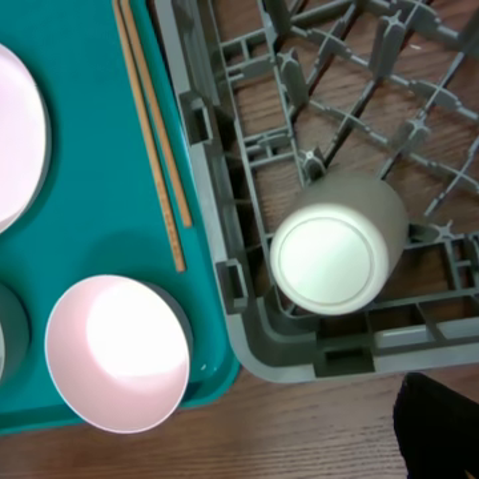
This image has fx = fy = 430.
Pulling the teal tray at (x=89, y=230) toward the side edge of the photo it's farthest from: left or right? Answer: right
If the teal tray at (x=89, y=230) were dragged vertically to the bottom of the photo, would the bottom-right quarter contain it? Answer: no
